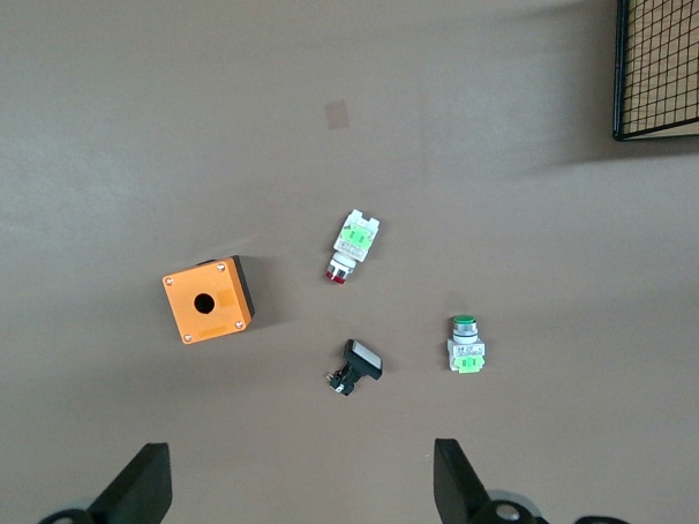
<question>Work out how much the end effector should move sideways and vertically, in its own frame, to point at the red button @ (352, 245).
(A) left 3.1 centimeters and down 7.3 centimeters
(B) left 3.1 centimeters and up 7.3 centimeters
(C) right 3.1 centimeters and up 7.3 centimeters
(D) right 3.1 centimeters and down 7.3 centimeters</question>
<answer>(C) right 3.1 centimeters and up 7.3 centimeters</answer>
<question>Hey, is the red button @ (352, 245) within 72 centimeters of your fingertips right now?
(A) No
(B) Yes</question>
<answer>(B) Yes</answer>
